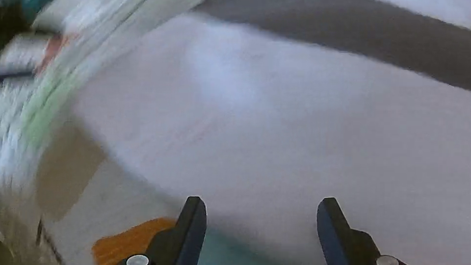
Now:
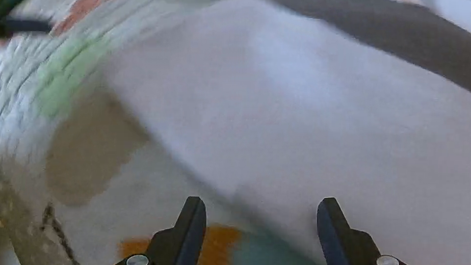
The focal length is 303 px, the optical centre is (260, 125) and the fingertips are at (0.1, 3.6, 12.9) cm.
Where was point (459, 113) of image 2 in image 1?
[391, 91]
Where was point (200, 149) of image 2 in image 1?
[154, 164]
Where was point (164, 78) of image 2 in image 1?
[119, 102]
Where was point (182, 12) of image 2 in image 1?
[134, 38]
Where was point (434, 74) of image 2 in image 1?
[357, 55]
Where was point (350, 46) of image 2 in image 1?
[277, 46]
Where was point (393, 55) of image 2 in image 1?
[318, 47]
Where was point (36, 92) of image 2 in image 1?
[22, 129]
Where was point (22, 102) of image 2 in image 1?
[12, 139]
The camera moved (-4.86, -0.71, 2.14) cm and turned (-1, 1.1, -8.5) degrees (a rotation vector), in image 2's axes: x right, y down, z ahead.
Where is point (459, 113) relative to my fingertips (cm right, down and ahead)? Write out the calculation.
Same point in image 1: (391, 91)
Lens distortion: too large to triangulate
Depth ≈ 16.6 cm
Right of the camera ≈ 12.9 cm
Down from the camera ≈ -0.8 cm
From the fingertips = (right, down, depth) − fingertips = (12.9, -0.8, 16.6) − (0.1, 3.6, 12.9) = (12.8, -4.4, 3.7) cm
Would closing now pinch that exact spot? no
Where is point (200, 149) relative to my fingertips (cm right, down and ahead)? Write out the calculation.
Same point in image 1: (154, 164)
Lens distortion: too large to triangulate
Depth ≈ 17.8 cm
Right of the camera = (x − centre x) × depth / focal length = (200 − 260) × 17.8 / 303 = -3.5 cm
Down from the camera = (y − centre y) × depth / focal length = (149 − 125) × 17.8 / 303 = 1.4 cm
From the fingertips = (right, down, depth) − fingertips = (-3.5, 1.4, 17.8) − (0.1, 3.6, 12.9) = (-3.6, -2.2, 4.9) cm
Would closing now pinch that exact spot? no
